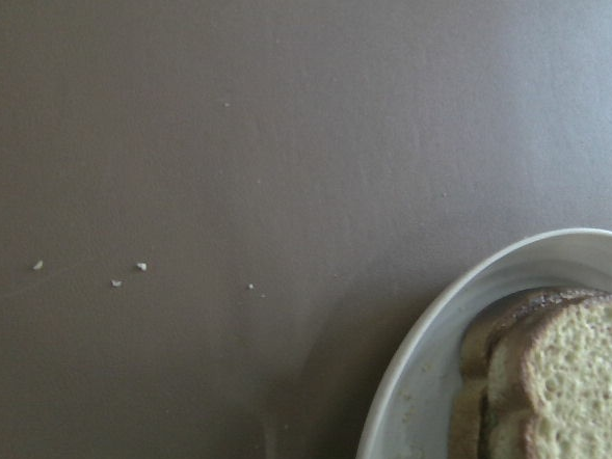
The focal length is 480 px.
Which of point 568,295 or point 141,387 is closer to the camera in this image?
point 141,387

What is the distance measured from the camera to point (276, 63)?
0.569 feet

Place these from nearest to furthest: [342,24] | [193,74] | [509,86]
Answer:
[193,74] → [342,24] → [509,86]

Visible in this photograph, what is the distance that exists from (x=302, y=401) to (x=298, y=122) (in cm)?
9.8

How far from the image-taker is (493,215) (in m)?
0.206

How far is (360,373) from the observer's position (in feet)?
0.572

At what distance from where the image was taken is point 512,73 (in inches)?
8.60

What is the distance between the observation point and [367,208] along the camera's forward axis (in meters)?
0.182

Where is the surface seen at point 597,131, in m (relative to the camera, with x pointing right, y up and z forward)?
(0.144, 0.049, 0.238)

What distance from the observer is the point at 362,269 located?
0.179m

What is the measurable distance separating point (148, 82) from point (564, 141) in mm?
187

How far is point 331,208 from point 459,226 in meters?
0.058

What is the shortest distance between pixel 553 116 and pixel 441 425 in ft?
0.496

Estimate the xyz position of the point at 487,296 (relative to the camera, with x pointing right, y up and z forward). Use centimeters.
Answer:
(6.9, -2.5, 18.3)

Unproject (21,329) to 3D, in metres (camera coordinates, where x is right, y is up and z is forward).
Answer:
(-0.080, -0.028, 0.135)

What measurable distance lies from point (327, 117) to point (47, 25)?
9.4 centimetres

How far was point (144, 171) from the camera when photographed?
15.2cm

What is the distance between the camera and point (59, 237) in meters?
0.141

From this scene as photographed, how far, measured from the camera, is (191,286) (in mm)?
155

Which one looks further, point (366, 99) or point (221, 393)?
point (366, 99)

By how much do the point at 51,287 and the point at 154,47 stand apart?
0.267 ft

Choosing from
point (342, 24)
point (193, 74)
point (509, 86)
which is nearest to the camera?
point (193, 74)
